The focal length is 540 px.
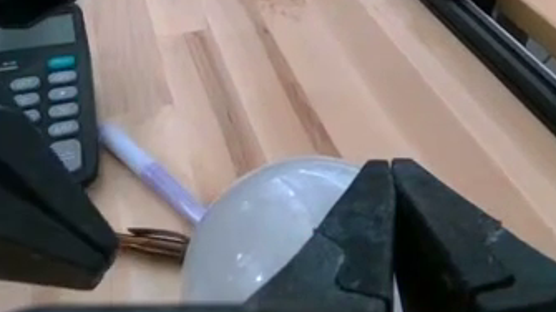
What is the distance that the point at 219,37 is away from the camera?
428 mm

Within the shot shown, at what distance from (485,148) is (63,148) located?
0.829 ft

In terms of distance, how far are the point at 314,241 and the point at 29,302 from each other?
24.5 centimetres

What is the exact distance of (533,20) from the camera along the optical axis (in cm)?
43.5

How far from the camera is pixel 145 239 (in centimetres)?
29.2

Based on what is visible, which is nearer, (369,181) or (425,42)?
(369,181)

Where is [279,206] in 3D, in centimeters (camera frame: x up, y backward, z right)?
(-1.1, -12.8, 0.1)

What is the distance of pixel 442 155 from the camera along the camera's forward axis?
0.333 meters

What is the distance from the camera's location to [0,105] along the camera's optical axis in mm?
124

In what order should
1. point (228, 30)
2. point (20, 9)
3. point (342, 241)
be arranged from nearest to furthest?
1. point (342, 241)
2. point (20, 9)
3. point (228, 30)

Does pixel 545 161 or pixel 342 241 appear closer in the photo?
pixel 342 241

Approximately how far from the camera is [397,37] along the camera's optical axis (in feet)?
1.385

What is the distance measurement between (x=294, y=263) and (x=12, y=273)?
8.0 centimetres

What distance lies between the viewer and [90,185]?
32.5cm

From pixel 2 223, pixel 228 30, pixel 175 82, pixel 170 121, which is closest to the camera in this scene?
pixel 2 223

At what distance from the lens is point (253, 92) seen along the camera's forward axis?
15.00 inches

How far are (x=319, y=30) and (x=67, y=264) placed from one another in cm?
34.4

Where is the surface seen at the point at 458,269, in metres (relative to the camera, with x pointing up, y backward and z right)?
(-0.014, -0.064, 0.022)

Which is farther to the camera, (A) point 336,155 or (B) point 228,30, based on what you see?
(B) point 228,30

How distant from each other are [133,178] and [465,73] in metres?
0.242

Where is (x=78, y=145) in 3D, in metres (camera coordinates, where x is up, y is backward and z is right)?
(0.007, -0.324, -0.112)

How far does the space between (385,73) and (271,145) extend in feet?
0.357

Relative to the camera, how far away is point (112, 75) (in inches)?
15.64
